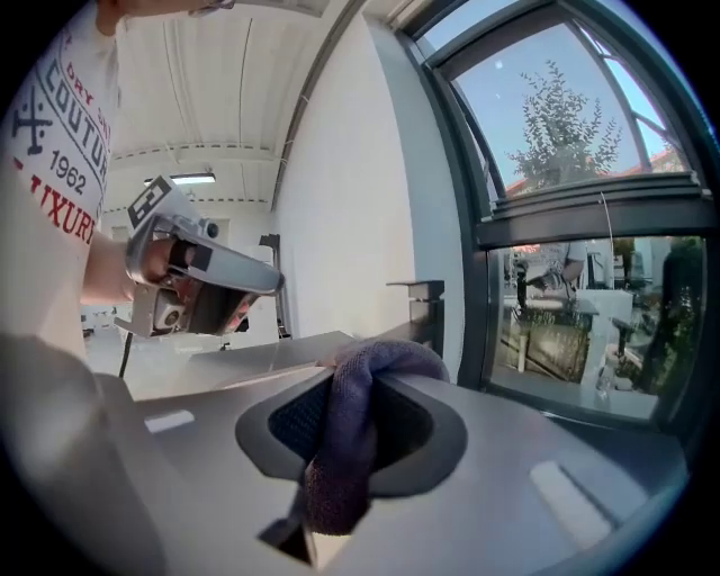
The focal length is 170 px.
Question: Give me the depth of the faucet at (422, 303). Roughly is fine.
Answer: Close to 22 cm.

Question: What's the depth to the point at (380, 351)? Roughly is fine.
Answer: Close to 9 cm.

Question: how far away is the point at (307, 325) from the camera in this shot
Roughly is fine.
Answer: Estimated at 127 cm.

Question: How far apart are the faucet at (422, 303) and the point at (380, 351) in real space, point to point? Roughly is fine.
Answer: approx 15 cm

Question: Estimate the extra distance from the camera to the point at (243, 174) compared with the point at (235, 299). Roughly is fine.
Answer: by 230 cm

